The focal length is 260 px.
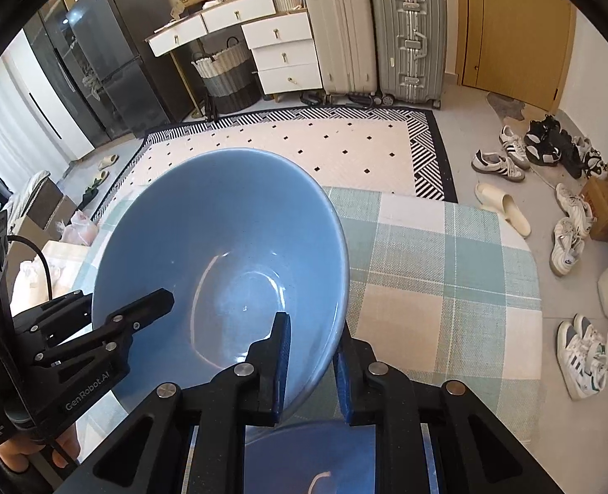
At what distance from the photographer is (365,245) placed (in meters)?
0.239

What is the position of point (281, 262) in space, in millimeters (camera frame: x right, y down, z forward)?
(-15, 10, 168)

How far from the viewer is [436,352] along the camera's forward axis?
176 mm

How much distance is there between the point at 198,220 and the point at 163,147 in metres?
1.558

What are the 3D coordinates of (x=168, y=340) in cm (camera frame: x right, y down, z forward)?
(-9.6, 6.5, 15.4)

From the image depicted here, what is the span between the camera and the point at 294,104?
125.3cm

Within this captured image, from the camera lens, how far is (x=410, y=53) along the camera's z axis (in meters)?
0.822

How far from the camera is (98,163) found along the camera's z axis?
162.7 cm

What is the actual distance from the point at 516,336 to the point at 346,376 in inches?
7.96

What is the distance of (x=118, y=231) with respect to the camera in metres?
0.139

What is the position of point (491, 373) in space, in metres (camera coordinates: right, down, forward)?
(0.158, 0.105, 0.152)

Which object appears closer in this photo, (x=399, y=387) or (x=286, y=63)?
(x=399, y=387)

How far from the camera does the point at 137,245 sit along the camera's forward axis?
15.0 centimetres

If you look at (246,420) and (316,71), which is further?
(316,71)

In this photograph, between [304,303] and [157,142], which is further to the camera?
[157,142]

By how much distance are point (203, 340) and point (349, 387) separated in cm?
13.5

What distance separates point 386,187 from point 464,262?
66.4cm

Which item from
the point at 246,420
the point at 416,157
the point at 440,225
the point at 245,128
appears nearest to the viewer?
the point at 246,420

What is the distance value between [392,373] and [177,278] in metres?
0.160

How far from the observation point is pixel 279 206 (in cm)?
14.9

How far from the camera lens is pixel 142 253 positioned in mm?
153

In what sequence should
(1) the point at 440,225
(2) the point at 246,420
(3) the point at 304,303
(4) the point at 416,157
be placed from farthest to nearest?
(4) the point at 416,157 → (1) the point at 440,225 → (3) the point at 304,303 → (2) the point at 246,420

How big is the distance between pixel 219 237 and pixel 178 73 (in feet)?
5.765
